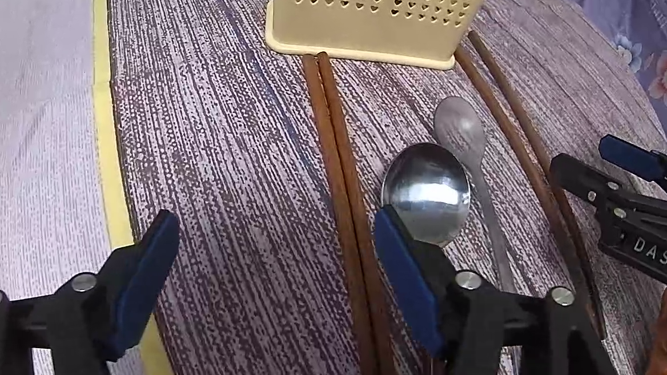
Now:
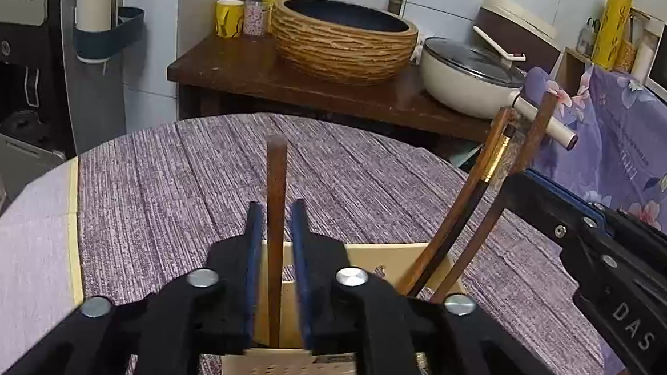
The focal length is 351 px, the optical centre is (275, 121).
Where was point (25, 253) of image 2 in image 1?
out of view
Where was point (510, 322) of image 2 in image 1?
[572, 55]
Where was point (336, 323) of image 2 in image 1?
on the gripper
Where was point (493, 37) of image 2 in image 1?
out of view
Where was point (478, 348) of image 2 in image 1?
on the gripper
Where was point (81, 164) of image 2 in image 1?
out of view
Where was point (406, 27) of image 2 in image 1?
out of view
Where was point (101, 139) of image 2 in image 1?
out of view
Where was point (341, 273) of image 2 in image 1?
on the gripper
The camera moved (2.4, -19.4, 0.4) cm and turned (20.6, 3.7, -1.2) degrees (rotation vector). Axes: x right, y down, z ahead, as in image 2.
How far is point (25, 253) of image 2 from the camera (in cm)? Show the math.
Same point in image 1: out of view, so can't triangulate
Depth by eye ≈ 29.1 cm
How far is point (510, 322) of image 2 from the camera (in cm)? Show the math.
Same point in image 1: (572, 55)
Lens distortion: too large to triangulate
Depth by eye ≈ 28.8 cm
